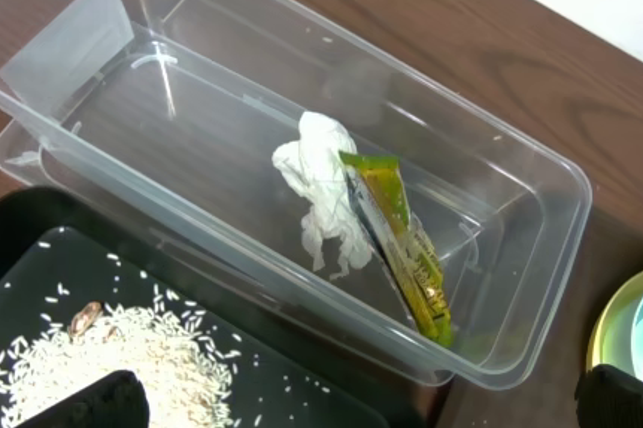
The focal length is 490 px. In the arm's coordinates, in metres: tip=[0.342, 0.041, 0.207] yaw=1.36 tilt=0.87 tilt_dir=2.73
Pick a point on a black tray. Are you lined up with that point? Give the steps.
Black tray: at (324, 416)
Where the gripper would land if it went straight down: (272, 411)
Error right in the image ≈ 0.031 m
Error up in the image ≈ -0.002 m
Image right, in the arm's axes = (cos(yaw), sin(yaw)) = (cos(1.36), sin(1.36)) = (0.209, 0.978)
Image up, in the arm's axes = (-sin(yaw), cos(yaw)) = (-0.978, 0.209)
Move = error right × image right + error up × image up = 0.031 × (0.209, 0.978) + (-0.002) × (-0.978, 0.209) = (0.008, 0.030) m
Goal = tip + move = (0.342, 0.041) + (0.008, 0.030) = (0.350, 0.071) m
Distance to move = √(0.008² + 0.030²) = 0.031 m
Lined up (within 0.02 m)? 0.031 ≥ 0.02, so no
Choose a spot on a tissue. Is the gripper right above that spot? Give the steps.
Tissue: at (318, 199)
Where the gripper would land if it went straight down: (272, 411)
Error right in the image ≈ 0.017 m
Error up in the image ≈ 0.126 m
Image right, in the arm's axes = (cos(yaw), sin(yaw)) = (cos(1.36), sin(1.36)) = (0.209, 0.978)
Image up, in the arm's axes = (-sin(yaw), cos(yaw)) = (-0.978, 0.209)
Move = error right × image right + error up × image up = 0.017 × (0.209, 0.978) + 0.126 × (-0.978, 0.209) = (-0.120, 0.043) m
Goal = tip + move = (0.342, 0.041) + (-0.120, 0.043) = (0.222, 0.084) m
Distance to move = √((-0.120)² + 0.043²) = 0.127 m
Lined up (within 0.02 m)? 0.127 ≥ 0.02, so no
